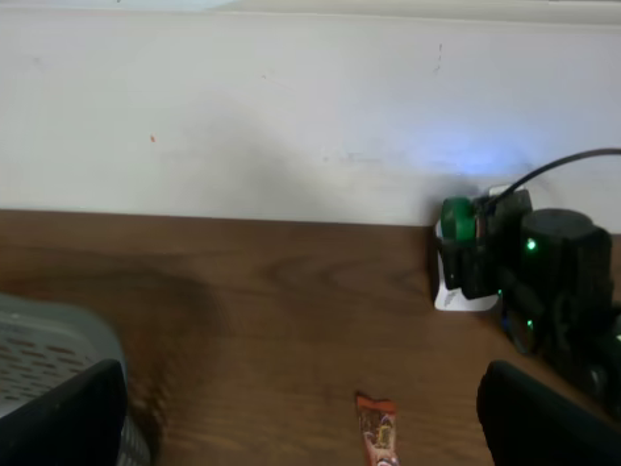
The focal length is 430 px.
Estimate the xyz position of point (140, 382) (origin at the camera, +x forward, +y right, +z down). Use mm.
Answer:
(567, -229, 201)

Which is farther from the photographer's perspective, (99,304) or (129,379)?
(99,304)

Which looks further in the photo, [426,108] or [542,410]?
[426,108]

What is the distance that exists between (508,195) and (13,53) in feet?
1.95

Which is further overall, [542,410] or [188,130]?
[188,130]

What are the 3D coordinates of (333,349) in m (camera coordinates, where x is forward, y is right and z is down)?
(0.603, 0.032, 0.164)

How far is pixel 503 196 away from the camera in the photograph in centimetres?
47.5

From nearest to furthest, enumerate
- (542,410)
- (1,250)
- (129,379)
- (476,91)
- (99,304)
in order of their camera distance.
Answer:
(542,410) < (476,91) < (129,379) < (99,304) < (1,250)

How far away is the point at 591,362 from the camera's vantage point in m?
0.36

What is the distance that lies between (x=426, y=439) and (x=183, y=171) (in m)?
0.50

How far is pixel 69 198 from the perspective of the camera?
27.81 inches

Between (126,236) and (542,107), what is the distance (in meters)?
0.64

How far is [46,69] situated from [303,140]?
0.33 meters

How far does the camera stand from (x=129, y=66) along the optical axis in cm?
50.1

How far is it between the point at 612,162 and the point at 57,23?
0.73m

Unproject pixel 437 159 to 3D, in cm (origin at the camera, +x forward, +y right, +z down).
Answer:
(61.1, 18.0, -10.4)

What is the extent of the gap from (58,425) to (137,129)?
0.58 m

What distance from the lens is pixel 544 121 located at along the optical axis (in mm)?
548

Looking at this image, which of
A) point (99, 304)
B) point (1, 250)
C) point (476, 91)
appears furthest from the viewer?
point (1, 250)

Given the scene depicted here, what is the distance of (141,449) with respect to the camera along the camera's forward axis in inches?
19.75

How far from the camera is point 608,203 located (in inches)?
26.54

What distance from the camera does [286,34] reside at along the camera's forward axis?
0.46 metres

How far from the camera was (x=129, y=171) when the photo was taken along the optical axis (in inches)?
25.60
